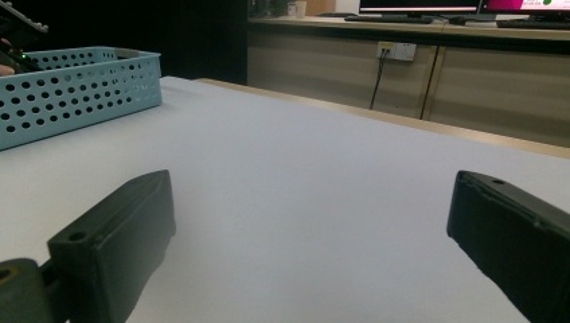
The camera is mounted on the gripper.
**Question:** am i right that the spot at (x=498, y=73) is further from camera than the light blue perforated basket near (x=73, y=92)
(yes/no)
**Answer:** yes

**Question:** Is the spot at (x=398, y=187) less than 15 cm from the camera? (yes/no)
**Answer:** no

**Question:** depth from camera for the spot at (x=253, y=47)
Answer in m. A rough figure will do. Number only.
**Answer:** 1.73

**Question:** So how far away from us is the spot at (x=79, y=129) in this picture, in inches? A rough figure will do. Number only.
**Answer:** 16

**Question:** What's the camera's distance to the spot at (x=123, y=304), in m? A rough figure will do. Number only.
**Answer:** 0.06

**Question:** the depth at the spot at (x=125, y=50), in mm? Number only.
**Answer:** 513

